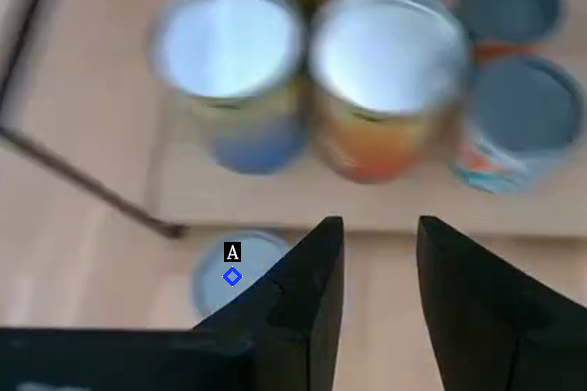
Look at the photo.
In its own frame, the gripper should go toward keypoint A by 7 cm left and 11 cm down.
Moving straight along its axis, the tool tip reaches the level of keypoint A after 15 cm.
